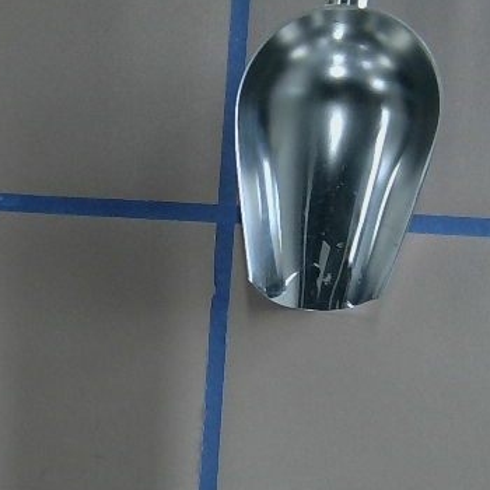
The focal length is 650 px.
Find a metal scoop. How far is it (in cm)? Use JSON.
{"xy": [340, 174], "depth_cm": 32.1}
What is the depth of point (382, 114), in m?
0.311
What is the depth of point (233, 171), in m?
0.354
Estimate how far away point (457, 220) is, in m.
0.345
